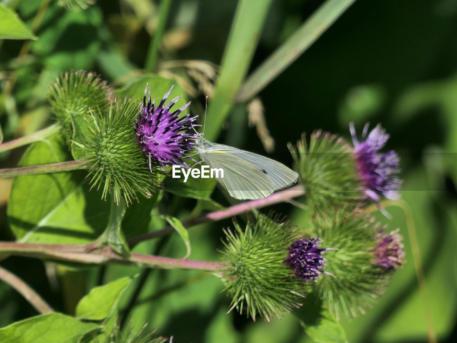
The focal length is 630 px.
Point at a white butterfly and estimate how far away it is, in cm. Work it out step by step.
Location: (245, 170)
Edge pixels: (195, 147), (286, 187)
Apparent size = √((286 - 195)² + (187 - 147)²) = 99 px
Physical size ≈ 2.8 cm
Distance = focal length × physical size / apparent size = 630 × 2.8 / 99 = 17.8 cm
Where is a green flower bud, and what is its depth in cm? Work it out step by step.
Location: (349, 261)
Edge pixels: (342, 209), (354, 316)
Apparent size = √((354 - 342)² + (316 - 209)²) = 108 px
Physical size ≈ 3.1 cm
Distance = focal length × physical size / apparent size = 630 × 3.1 / 108 = 18.1 cm
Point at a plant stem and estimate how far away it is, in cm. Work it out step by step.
Location: (227, 212)
Edge pixels: (127, 241), (304, 189)
Apparent size = √((304 - 127)² + (241 - 189)²) = 184 px
Physical size ≈ 5.0 cm
Distance = focal length × physical size / apparent size = 630 × 5.0 / 184 = 17.1 cm
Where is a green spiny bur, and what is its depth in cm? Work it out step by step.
Location: (262, 268)
Edge pixels: (255, 219), (268, 320)
Apparent size = √((268 - 255)² + (320 - 219)²) = 102 px
Physical size ≈ 2.6 cm
Distance = focal length × physical size / apparent size = 630 × 2.6 / 102 = 16.1 cm
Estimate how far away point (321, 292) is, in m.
0.173
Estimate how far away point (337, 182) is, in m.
0.189
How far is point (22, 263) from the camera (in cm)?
21.5
